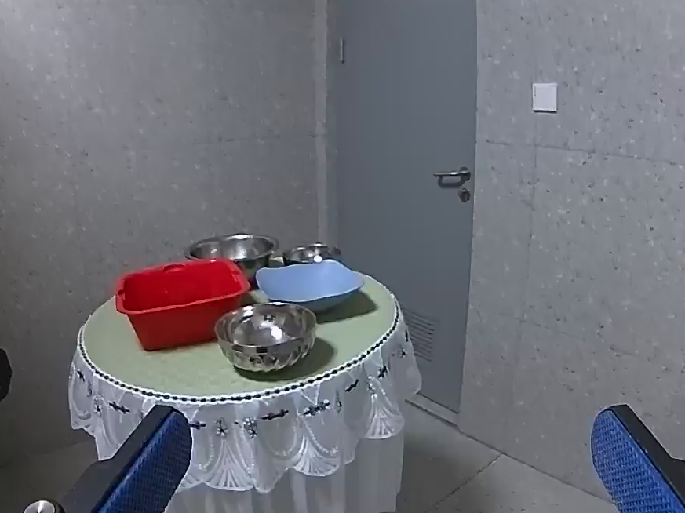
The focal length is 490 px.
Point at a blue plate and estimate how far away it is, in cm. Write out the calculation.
Position in the image: (318, 285)
Edges: (264, 293), (362, 281)
Size in the image = √((362 − 264)² + (293 − 281)²) = 99 px
Physical size ≈ 17.3 cm
Depth = focal length × physical size ÷ size in the image = 490 × 17.3 ÷ 99 = 85.6 cm
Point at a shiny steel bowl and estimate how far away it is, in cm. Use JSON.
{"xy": [261, 339], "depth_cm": 64.9}
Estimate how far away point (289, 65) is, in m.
2.030
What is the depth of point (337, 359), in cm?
67.4
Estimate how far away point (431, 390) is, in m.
2.090
